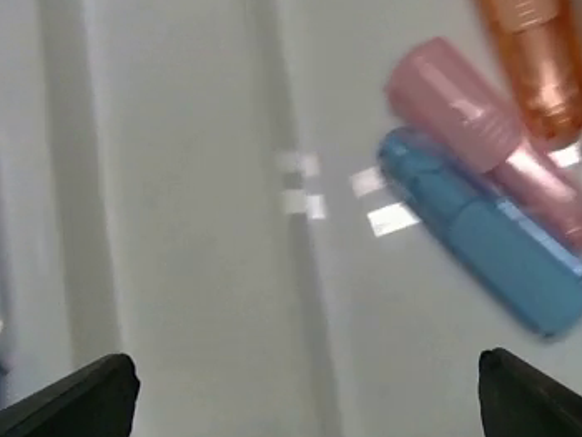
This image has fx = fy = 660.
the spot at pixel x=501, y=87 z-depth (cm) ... 23
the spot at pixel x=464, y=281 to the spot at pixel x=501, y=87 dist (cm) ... 7
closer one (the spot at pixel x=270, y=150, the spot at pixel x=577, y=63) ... spot at pixel x=577, y=63
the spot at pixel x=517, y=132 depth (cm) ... 21
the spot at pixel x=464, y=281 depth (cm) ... 22
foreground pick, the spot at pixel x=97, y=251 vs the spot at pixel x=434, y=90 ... spot at pixel x=434, y=90
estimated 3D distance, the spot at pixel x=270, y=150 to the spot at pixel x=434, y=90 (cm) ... 6
